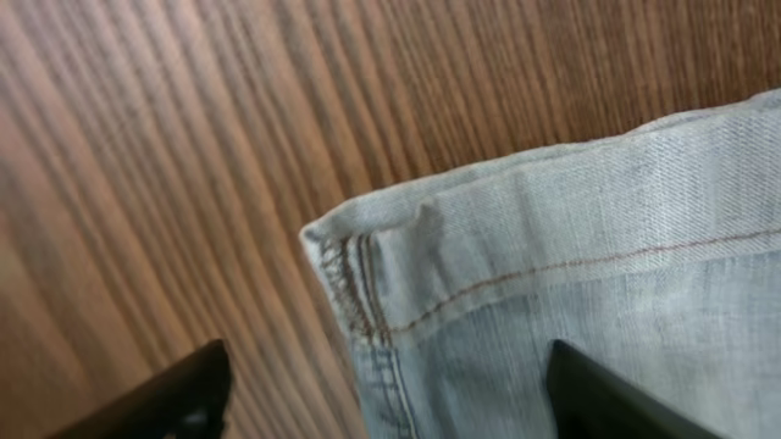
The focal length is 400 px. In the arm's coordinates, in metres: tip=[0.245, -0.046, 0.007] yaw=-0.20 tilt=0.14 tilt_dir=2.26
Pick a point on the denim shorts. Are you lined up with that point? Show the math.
Denim shorts: pixel (598, 243)
Spot straight below the gripper: (392, 326)
Error right in the picture ≈ 0.051 m
Error up in the picture ≈ 0.025 m
Picture right, in the arm's axes = (cos(yaw), sin(yaw)) = (cos(-0.20), sin(-0.20)) = (0.980, -0.199)
Picture up, in the arm's axes = (-sin(yaw), cos(yaw)) = (0.199, 0.980)
Move = error right · picture right + error up · picture up = 0.051 · (0.980, -0.199) + 0.025 · (0.199, 0.980) = (0.055, 0.014) m
New position = tip + move = (0.245, -0.046) + (0.055, 0.014) = (0.300, -0.032) m
Length of the move = √(0.055² + 0.014²) = 0.057 m
Lined up (within 0.02 m)? 0.057 ≥ 0.02, so no
